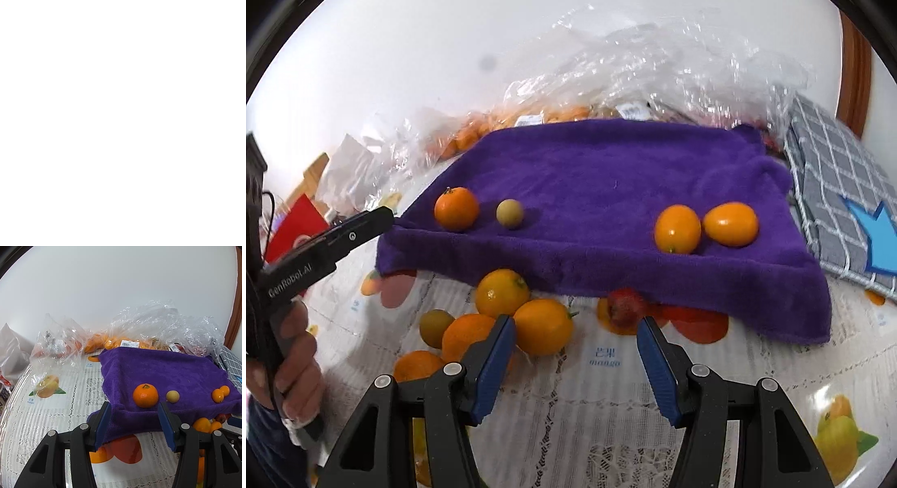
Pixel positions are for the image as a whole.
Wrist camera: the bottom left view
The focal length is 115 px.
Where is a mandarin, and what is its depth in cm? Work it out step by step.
Pixel: (145, 395)
Edges: (132, 395), (158, 395)
Size in pixels = 158 − 132 = 26 px
Physical size ≈ 4.3 cm
Distance from the camera = focal length × physical size ÷ size in pixels = 115 × 4.3 ÷ 26 = 19.0 cm
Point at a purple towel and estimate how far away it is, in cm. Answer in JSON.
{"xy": [164, 372], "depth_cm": 29.4}
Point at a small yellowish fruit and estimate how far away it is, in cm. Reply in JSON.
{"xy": [172, 396], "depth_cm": 20.4}
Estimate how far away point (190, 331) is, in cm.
39.7
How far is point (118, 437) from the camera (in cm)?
14.5
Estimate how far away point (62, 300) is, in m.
0.29
